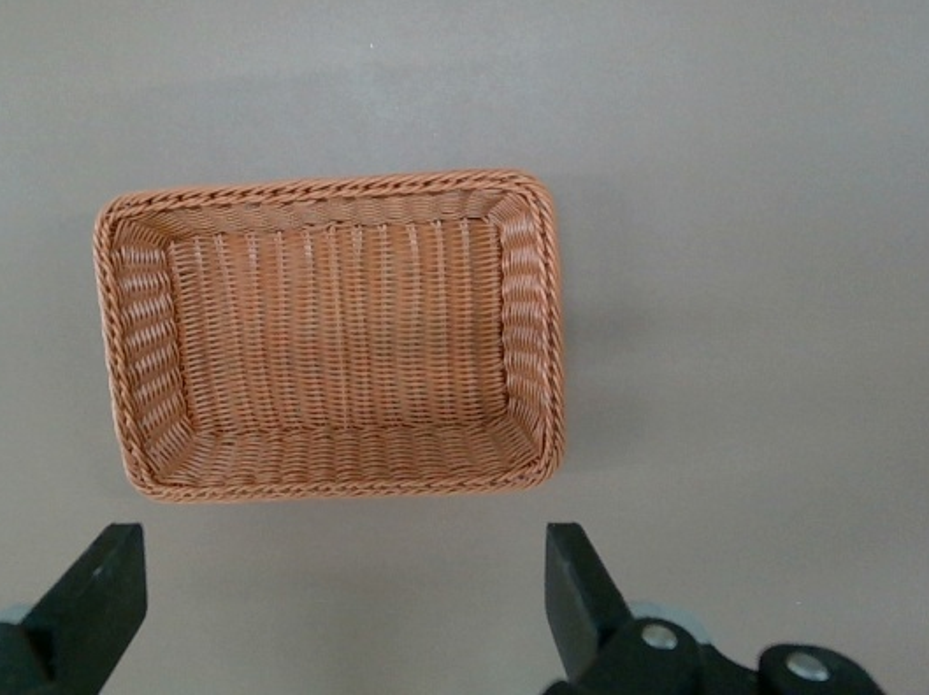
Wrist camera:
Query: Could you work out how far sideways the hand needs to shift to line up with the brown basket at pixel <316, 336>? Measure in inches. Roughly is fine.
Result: Left: 2 inches.
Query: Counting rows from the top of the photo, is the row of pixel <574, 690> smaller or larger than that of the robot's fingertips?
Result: Larger.
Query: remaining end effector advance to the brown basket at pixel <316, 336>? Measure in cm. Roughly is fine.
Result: 40 centimeters.
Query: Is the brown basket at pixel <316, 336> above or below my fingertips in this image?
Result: Above.
